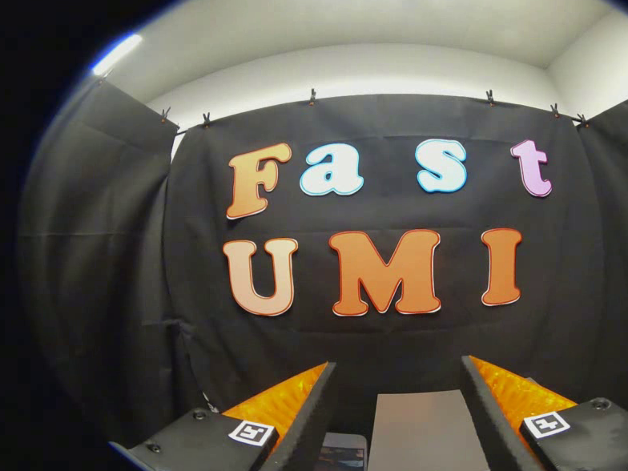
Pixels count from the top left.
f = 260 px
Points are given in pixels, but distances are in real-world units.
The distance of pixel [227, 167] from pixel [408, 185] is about 0.780 m.
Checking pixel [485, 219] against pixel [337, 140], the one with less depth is pixel [485, 219].
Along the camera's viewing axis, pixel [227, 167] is 1.079 m out.
